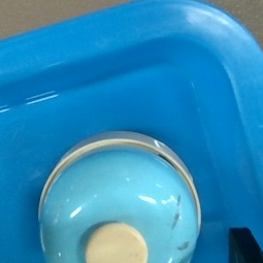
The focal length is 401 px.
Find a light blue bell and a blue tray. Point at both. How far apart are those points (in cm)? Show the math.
Light blue bell: pixel (120, 219), depth ≈ 13.0 cm
Blue tray: pixel (258, 80), depth ≈ 13.2 cm
Offset across the image ≈ 6.4 cm
Depth offset = 13.2 - 13.0 = 0.2 cm
Straight-line distance = √(offset across the image² + depth offset²) = √(6.4² + 0.2²) = 6.4 cm
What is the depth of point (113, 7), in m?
0.131
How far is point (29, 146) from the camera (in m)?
0.166
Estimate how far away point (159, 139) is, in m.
0.164
